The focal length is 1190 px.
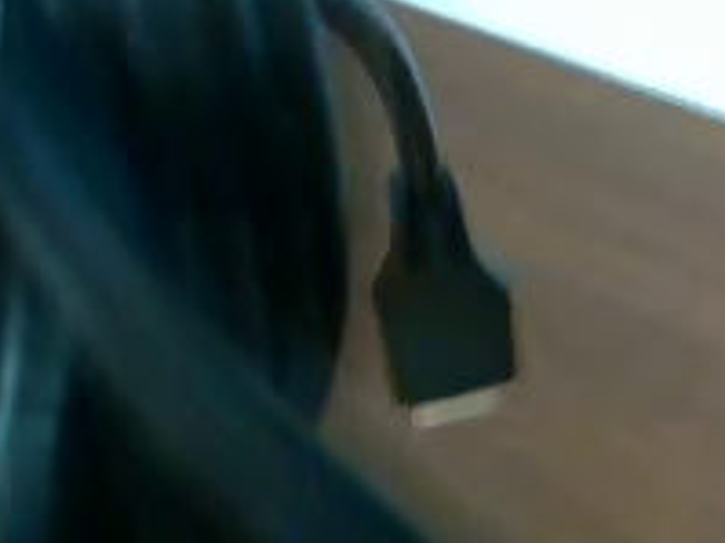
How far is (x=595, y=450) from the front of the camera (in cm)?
56.6

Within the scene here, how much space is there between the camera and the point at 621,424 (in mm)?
574

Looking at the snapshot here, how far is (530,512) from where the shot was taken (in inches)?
21.53

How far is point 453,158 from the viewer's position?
0.708m

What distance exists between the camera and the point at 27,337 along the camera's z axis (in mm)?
84

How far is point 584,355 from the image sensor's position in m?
0.601

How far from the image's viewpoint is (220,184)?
0.098 m

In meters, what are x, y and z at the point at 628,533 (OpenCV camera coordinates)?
(0.105, 0.105, 0.537)

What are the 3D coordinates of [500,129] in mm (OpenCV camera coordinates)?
(78, -85, 722)

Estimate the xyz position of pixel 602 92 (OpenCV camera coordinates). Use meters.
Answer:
(0.138, -0.108, 0.735)

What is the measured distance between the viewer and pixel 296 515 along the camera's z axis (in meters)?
0.076

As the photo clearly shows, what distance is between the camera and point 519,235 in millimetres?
661
